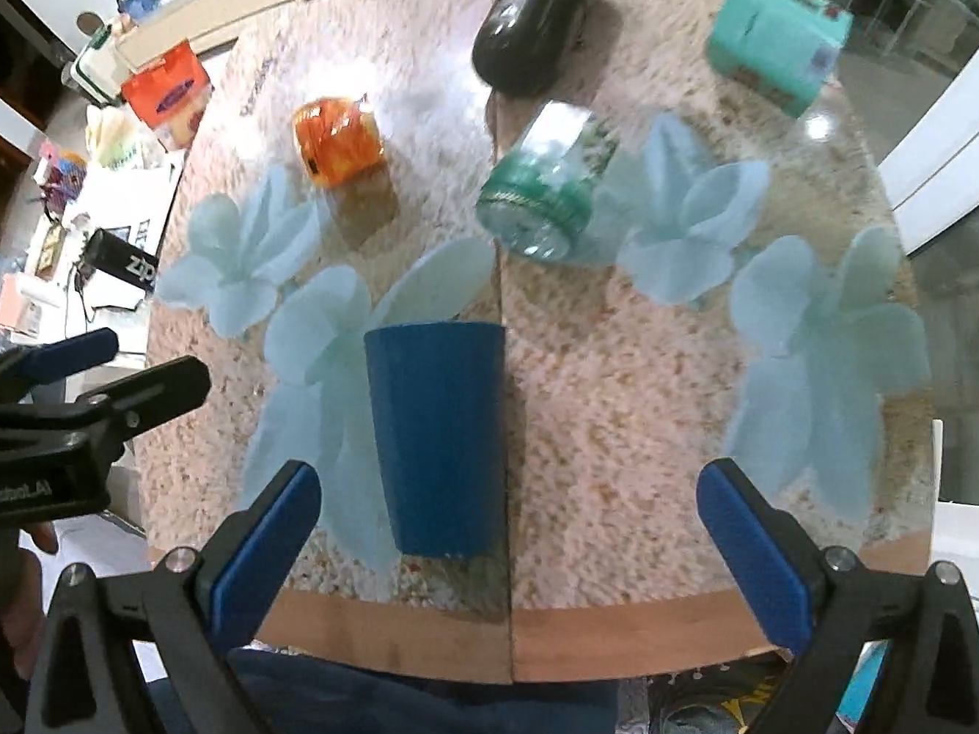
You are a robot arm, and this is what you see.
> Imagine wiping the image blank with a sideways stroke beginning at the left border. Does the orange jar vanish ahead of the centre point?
yes
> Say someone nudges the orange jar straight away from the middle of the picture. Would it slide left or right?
left
